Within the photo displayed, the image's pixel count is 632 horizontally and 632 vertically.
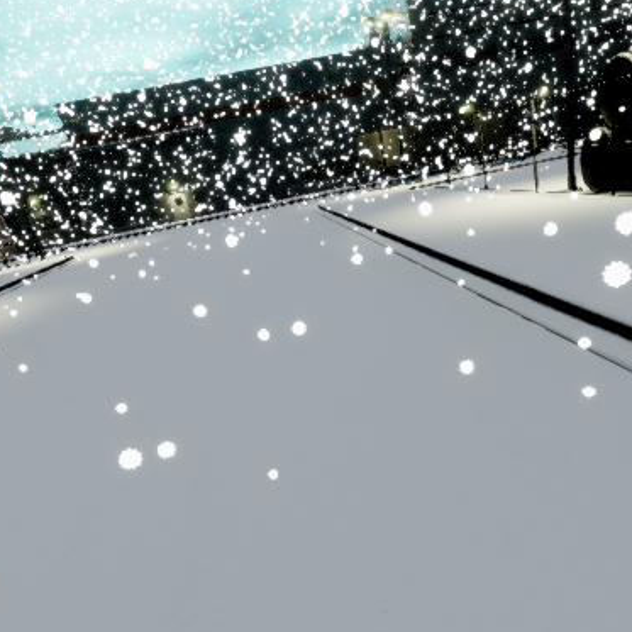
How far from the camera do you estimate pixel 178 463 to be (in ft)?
18.0

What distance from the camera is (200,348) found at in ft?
31.6

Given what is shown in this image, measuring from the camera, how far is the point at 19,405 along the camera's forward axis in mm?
8599

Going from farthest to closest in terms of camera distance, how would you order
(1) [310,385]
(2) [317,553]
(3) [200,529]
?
(1) [310,385]
(3) [200,529]
(2) [317,553]

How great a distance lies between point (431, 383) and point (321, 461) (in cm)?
183

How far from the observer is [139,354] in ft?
33.1

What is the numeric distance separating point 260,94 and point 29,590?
53.2 m

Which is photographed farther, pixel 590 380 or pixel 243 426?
pixel 243 426

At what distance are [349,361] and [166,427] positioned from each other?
250cm

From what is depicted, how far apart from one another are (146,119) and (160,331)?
45546 mm

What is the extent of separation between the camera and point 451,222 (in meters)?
16.3

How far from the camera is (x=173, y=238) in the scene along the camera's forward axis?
122ft

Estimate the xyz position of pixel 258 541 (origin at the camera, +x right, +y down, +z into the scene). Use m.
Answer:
(-0.43, 1.70, 3.91)

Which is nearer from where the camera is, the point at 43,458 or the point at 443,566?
the point at 443,566

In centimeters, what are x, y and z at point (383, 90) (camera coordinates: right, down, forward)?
(638, -1996, 5233)

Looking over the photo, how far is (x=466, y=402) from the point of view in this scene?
539 centimetres

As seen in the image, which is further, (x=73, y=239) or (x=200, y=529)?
(x=73, y=239)

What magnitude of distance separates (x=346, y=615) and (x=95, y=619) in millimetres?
1743

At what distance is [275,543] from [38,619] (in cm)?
168

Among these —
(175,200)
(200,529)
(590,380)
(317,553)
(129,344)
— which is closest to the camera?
(317,553)

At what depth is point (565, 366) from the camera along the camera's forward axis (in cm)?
572

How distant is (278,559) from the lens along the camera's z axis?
3652 mm

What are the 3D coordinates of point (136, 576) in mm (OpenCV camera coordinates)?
(-1312, 1917, 3850)
